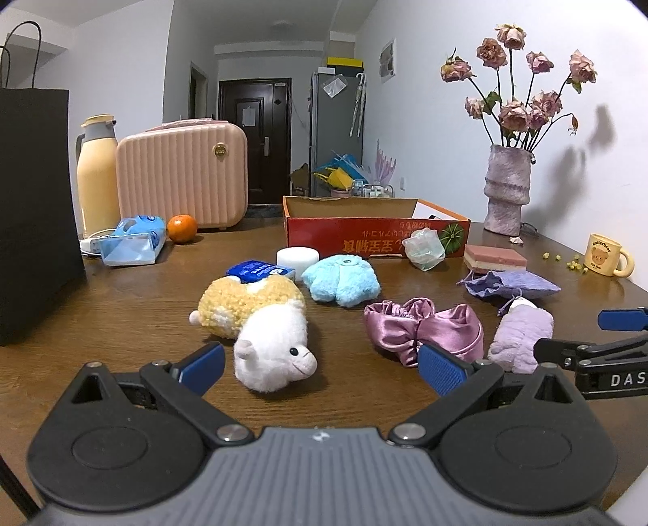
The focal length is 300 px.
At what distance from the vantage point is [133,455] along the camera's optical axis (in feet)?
0.142

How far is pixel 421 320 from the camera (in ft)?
0.820

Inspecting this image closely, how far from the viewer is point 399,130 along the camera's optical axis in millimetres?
2043

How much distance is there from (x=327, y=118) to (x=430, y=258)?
2.928 meters

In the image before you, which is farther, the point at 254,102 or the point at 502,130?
the point at 254,102

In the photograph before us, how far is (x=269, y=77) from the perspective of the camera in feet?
13.401

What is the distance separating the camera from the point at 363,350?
0.901ft

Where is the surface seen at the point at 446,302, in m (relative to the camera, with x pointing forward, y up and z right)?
(0.366, -0.042, 0.160)

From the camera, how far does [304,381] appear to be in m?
0.235

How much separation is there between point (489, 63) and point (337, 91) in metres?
2.724

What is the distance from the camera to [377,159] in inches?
102.78

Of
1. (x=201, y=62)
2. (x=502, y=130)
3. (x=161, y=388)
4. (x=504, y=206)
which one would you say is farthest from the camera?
(x=201, y=62)

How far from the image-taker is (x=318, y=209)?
26.83 inches

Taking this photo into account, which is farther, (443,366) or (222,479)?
(443,366)

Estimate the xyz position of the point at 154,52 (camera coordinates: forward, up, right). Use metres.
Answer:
(1.970, 2.063, -1.593)

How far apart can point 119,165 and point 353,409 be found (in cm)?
67.0

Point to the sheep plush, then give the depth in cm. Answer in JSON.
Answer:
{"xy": [263, 323], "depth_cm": 22.8}

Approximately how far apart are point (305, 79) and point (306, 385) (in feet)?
16.607
